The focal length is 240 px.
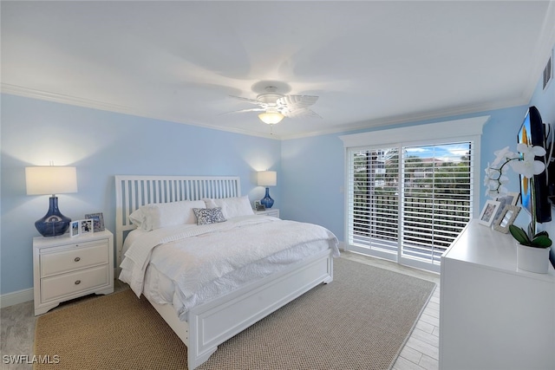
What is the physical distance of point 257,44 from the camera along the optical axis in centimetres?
173

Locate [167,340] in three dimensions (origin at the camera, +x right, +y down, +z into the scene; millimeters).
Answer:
(-948, 1348, 2049)

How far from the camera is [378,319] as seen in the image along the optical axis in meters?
2.39

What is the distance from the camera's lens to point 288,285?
257 cm

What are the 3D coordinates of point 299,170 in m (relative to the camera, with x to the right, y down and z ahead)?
(0.49, -0.33, 5.24)

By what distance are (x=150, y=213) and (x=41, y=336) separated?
142cm

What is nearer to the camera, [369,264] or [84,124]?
[84,124]

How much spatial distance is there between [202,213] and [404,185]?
315 cm

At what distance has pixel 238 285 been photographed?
206cm

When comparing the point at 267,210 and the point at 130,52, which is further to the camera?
the point at 267,210

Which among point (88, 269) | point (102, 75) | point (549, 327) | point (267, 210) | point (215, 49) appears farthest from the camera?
point (267, 210)

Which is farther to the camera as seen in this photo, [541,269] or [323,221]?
[323,221]

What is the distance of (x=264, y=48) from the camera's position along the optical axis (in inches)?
70.3

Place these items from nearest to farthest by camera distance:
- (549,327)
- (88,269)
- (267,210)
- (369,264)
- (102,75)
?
1. (549,327)
2. (102,75)
3. (88,269)
4. (369,264)
5. (267,210)

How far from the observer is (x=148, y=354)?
1891 mm

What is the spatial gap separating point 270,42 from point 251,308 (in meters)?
2.22

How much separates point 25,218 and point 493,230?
4709 millimetres

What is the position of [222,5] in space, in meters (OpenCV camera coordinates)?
(-0.31, -1.02, 1.35)

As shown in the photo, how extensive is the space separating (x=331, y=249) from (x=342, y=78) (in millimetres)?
2076

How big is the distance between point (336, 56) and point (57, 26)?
1.94 m

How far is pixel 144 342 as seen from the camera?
79.7 inches

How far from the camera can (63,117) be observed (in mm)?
2857

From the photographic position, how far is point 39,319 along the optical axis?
7.65ft
